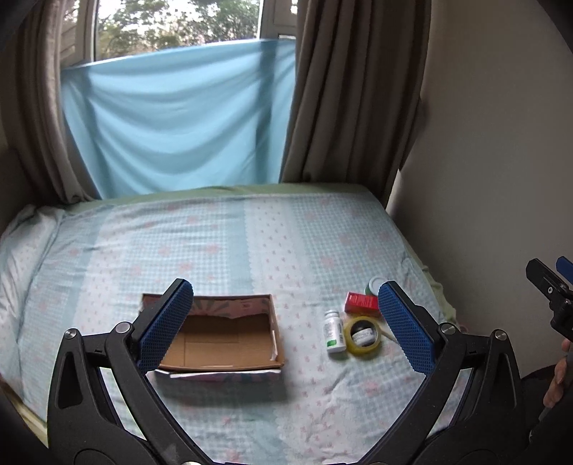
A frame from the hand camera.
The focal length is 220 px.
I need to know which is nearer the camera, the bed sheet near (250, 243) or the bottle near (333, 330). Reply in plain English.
Checking the bed sheet near (250, 243) against the bottle near (333, 330), the one with less depth is the bottle.
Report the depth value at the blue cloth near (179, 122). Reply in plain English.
The blue cloth near (179, 122) appears at a camera distance of 80.8 cm.
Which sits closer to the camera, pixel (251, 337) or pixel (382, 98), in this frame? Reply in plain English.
Depth-wise, of pixel (251, 337) and pixel (382, 98), the nearer is pixel (251, 337).
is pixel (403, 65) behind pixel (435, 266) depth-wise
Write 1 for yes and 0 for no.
0
